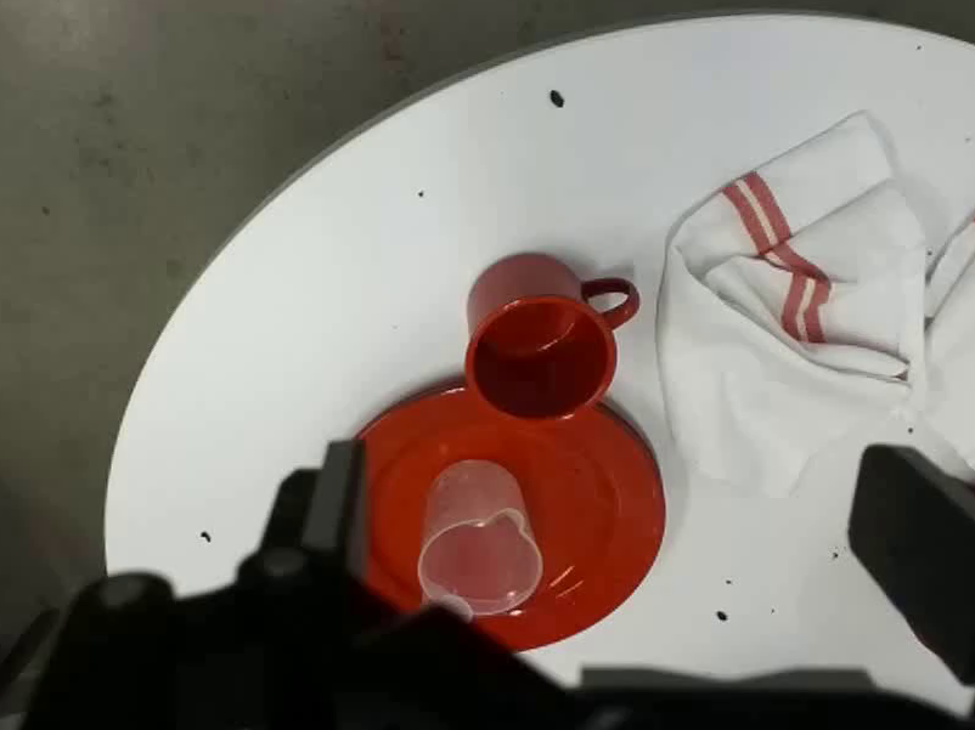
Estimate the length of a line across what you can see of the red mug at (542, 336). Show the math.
Actual size ~ 10.3 cm
Endpoints: (518, 417), (564, 265)
Size in the image = sqrt((564 - 518)**2 + (417 - 265)**2) = 159 px
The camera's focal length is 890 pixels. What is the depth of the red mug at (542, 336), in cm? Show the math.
Distance = focal length * actual size / size in the image = 890 * 10.3 / 159 = 57.7 cm
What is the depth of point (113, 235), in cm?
150.6
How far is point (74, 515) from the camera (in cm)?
181.1
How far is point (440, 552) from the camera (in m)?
0.622
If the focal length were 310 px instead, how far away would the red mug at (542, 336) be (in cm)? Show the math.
Distance = focal length * actual size / size in the image = 310 * 10.3 / 159 = 20.1 cm
